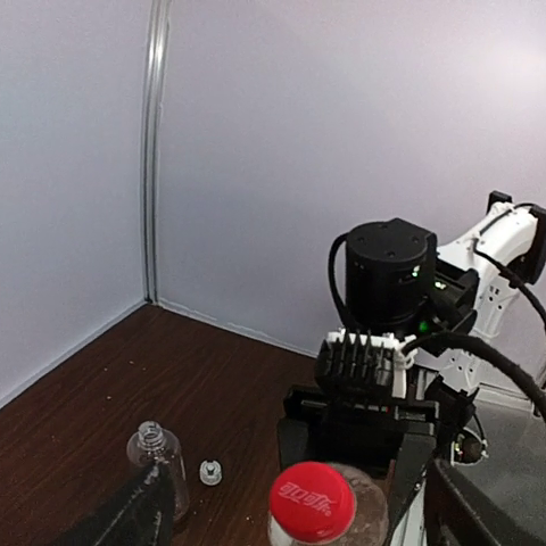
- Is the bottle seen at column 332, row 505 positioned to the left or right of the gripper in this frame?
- Right.
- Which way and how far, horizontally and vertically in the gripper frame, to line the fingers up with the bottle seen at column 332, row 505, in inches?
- Right by 0.5 in, then down by 1.2 in.
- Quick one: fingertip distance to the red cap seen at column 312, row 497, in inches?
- 1.4 in.
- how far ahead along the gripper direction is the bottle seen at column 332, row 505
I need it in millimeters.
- 12 mm.
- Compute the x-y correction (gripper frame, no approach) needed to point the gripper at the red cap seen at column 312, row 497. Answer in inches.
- Right by 0.2 in, then down by 1.2 in.
